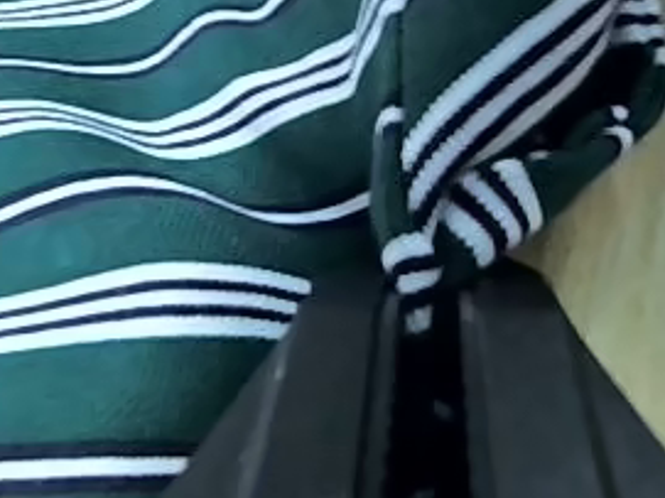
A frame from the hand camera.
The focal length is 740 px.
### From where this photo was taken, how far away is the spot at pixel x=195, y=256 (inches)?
4.2 in.

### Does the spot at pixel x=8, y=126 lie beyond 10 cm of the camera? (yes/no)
Yes.

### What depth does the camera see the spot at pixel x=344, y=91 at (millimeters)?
105 mm.

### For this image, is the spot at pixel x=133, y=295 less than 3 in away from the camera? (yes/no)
No.

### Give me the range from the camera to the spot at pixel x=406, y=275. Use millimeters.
83 mm.

